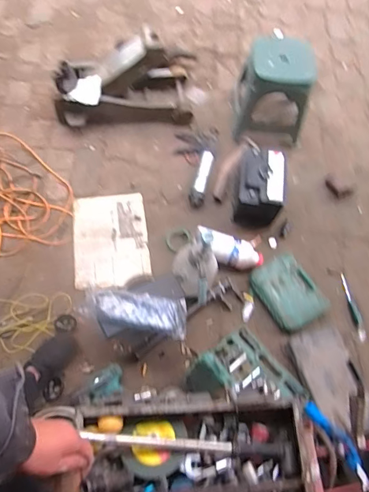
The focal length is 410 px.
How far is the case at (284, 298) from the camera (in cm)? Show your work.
Endpoints: (266, 262), (310, 323)
Physical size ≈ 26.6 cm
Size in pixels = √((310 − 266)² + (323 − 262)²) = 75 px
Distance = focal length × physical size / size in pixels = 410 × 26.6 / 75 = 145.4 cm
